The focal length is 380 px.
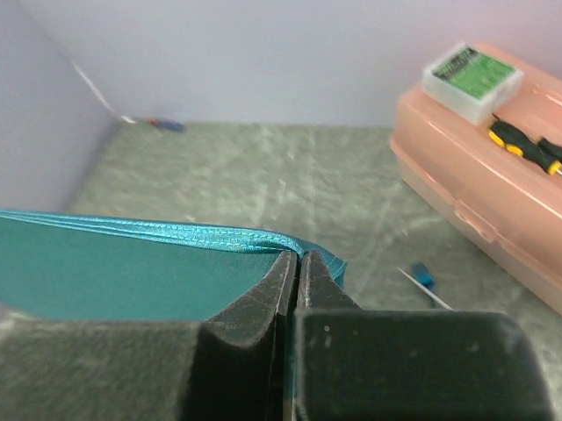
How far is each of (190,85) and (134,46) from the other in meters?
0.131

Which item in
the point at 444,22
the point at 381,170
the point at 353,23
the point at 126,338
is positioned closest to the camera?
the point at 126,338

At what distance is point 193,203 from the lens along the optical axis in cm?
84.1

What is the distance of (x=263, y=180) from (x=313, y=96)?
8.11 inches

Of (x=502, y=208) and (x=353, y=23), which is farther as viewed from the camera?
(x=353, y=23)

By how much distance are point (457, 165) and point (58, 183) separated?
0.869 m

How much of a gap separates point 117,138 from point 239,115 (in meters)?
0.340

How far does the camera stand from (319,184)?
2.553ft

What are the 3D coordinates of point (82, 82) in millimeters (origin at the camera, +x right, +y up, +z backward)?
(-482, 314, -971)

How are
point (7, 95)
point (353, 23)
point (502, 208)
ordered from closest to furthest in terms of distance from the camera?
point (502, 208), point (353, 23), point (7, 95)

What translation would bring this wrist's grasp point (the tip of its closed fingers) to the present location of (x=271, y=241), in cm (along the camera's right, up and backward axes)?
(-1.2, 0.5, -1.2)

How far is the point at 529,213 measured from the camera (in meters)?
0.449

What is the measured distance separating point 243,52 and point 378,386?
795mm

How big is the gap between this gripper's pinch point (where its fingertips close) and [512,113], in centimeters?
47.9

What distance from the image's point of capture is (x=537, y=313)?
54.7 centimetres

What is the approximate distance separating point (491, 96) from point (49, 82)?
904 millimetres

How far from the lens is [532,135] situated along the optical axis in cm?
46.4

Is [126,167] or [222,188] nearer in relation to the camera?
[222,188]

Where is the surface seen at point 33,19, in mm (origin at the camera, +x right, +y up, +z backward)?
(-514, 400, -841)

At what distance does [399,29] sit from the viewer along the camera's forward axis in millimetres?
614

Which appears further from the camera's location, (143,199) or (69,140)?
(69,140)

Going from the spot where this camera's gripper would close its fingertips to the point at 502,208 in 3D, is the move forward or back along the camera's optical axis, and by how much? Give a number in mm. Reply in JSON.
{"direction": "forward", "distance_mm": 336}

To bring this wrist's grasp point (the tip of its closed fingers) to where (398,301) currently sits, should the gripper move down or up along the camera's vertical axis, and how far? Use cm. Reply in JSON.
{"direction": "down", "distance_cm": 13.3}

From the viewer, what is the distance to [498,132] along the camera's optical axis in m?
0.470

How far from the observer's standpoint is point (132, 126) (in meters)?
1.028

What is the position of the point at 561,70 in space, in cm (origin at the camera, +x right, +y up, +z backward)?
(46.8, 23.5, -58.8)

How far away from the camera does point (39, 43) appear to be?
86.7cm
